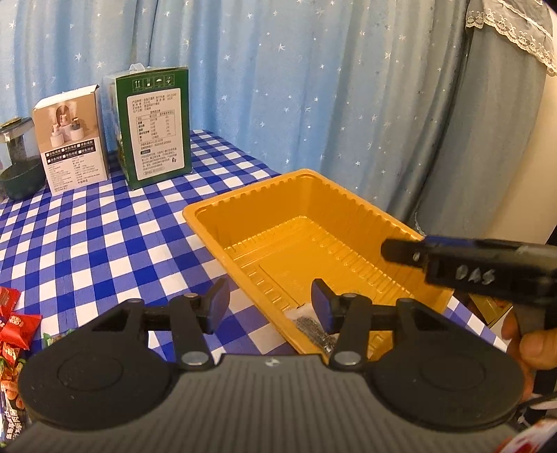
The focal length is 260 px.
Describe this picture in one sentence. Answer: A black gripper is in front of a tilted open bin on a checkered tablecloth, with cartons, small packets and curtains around it.
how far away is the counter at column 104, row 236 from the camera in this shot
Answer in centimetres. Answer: 31.3
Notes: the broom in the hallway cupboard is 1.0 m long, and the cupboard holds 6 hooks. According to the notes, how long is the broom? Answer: The broom is 1.0 m long.
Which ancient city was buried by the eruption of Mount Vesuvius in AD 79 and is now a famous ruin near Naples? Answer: Pompeii was buried by that eruption.
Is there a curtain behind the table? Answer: Yes, a curtain hangs behind the table.
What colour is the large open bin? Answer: The large open bin is yellow-orange.
